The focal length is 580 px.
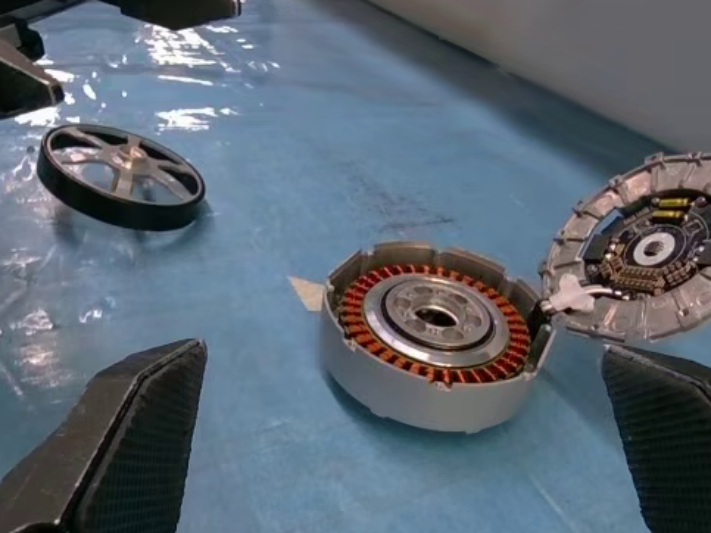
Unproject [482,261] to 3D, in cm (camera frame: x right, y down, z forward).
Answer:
(5.8, -0.2, 26.9)

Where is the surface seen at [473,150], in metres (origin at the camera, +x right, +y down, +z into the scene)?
(0.094, -0.092, 0.474)

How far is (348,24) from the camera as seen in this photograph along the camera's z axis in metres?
0.785

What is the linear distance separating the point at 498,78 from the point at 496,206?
329 millimetres

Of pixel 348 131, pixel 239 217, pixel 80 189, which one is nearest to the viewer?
pixel 80 189

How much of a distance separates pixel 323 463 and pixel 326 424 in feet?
0.057

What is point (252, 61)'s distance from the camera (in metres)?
0.589

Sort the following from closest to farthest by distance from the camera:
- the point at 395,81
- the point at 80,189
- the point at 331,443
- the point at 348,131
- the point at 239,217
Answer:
1. the point at 331,443
2. the point at 80,189
3. the point at 239,217
4. the point at 348,131
5. the point at 395,81

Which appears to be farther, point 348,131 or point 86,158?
point 348,131

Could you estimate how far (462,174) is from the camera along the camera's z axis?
0.431m

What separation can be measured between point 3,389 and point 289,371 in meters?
0.105

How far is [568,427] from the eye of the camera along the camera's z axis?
232 millimetres

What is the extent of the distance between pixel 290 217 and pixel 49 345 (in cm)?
15.5

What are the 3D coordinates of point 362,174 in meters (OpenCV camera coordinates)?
(0.005, -0.062, 0.405)

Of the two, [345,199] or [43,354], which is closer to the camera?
[43,354]

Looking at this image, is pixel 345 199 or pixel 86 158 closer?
pixel 86 158

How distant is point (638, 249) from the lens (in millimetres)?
233

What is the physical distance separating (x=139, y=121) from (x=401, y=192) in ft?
0.657

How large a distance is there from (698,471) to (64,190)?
10.88 inches

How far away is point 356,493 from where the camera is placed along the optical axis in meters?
0.190

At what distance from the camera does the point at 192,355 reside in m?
0.092

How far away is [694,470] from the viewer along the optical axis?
0.076 m

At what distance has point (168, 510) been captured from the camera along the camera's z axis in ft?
0.260
